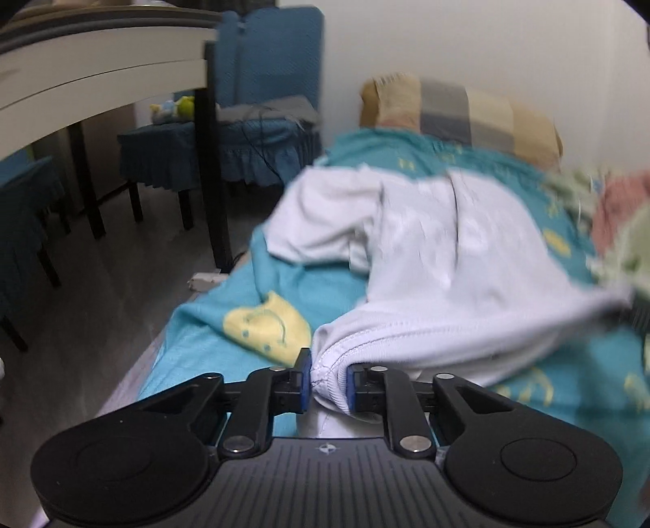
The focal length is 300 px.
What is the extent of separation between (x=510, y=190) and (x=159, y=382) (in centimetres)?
74.7

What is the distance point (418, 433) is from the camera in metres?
0.063

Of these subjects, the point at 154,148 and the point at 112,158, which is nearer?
the point at 154,148

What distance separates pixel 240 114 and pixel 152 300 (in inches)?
27.32

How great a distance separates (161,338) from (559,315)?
82.8cm

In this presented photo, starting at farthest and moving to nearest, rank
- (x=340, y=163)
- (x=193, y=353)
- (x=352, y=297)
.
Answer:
(x=340, y=163) > (x=352, y=297) > (x=193, y=353)

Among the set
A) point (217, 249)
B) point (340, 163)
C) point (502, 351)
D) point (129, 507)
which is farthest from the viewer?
point (217, 249)

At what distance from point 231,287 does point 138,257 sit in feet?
3.088

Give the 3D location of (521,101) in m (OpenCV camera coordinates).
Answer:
(0.818, -0.772, 0.906)

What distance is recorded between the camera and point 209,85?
582 mm

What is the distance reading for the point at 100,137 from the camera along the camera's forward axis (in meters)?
1.146

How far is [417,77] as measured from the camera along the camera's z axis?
34.65 inches

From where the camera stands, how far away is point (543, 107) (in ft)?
2.900

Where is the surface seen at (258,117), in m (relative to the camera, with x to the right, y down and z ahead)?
(-0.230, -0.558, 0.884)

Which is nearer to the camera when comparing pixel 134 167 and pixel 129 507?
pixel 129 507

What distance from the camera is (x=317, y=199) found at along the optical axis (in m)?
0.314

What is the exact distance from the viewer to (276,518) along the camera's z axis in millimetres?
39

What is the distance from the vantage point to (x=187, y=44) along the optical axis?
1.466ft

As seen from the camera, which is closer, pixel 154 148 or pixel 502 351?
pixel 502 351

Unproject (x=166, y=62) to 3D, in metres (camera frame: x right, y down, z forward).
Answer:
(-0.329, -0.451, 0.425)

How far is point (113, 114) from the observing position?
1185 mm

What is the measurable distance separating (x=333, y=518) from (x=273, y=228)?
320 millimetres

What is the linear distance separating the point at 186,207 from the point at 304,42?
865 mm
